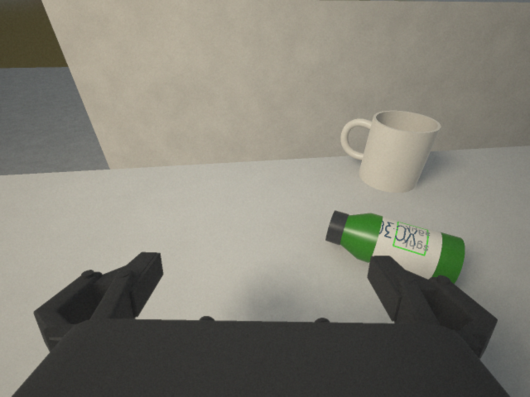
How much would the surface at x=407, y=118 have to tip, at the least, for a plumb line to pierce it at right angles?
90°
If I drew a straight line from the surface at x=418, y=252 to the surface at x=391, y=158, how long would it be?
138 mm
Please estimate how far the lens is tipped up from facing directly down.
53°
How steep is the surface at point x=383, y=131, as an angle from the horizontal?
90°
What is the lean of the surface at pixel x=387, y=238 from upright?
51°
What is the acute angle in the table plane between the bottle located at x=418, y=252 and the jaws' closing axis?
25°
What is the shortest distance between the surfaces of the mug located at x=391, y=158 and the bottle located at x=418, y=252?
95 mm
